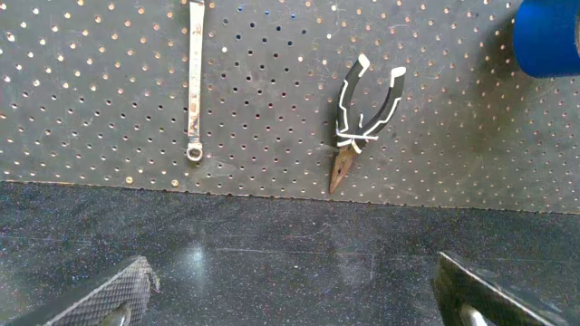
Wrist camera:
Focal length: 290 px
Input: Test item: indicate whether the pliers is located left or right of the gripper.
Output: Right.
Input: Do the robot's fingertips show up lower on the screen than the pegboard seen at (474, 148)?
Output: Yes.
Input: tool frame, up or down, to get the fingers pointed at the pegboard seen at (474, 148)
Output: Down.
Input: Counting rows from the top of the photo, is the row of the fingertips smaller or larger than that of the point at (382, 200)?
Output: Larger.
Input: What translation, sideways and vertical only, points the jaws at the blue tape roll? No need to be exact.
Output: 224 millimeters to the right / 75 millimeters up.
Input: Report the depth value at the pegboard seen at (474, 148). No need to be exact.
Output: 366 millimeters.
